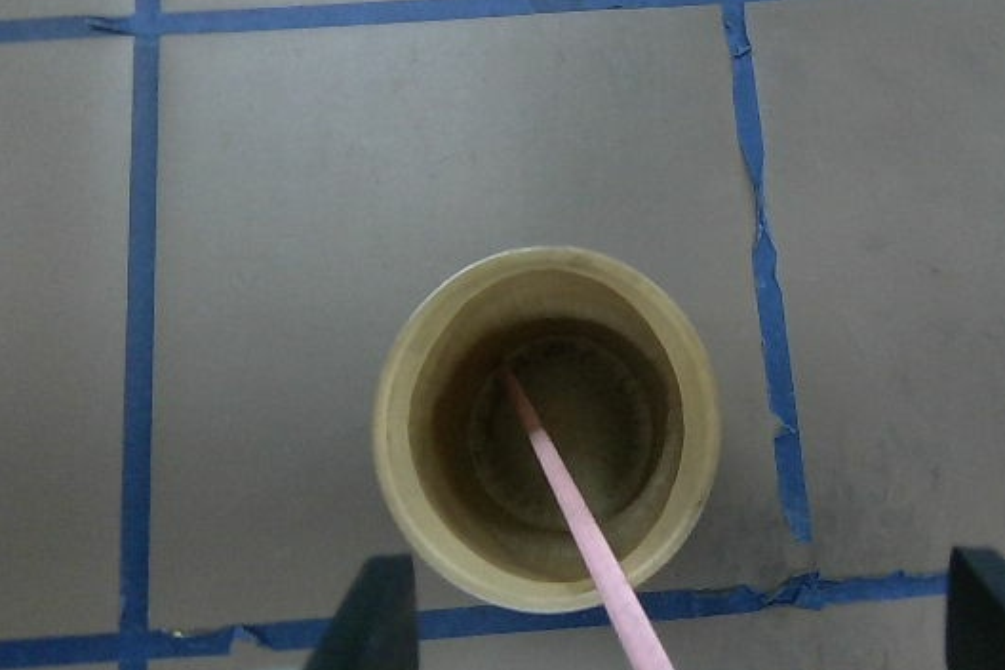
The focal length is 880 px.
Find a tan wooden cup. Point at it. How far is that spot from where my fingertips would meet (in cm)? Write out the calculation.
Where the fingertips would meet: pixel (677, 581), depth ≈ 16.0 cm
Tan wooden cup: pixel (410, 446), depth ≈ 21.3 cm
Ahead = object depth − fingertip depth = 21.3 − 16.0 = 5.3 cm
Right of the fingertips ≈ -6.1 cm
Down from the fingertips ≈ -1.3 cm
Distance = √(ahead² + right² + down²) = √(5.3² + (-6.1)² + (-1.3)²) = 8.2 cm
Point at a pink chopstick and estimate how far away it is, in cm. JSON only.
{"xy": [570, 505], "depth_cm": 22.3}
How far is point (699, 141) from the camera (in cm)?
35.6
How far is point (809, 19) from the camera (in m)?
0.37
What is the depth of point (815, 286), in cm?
34.5
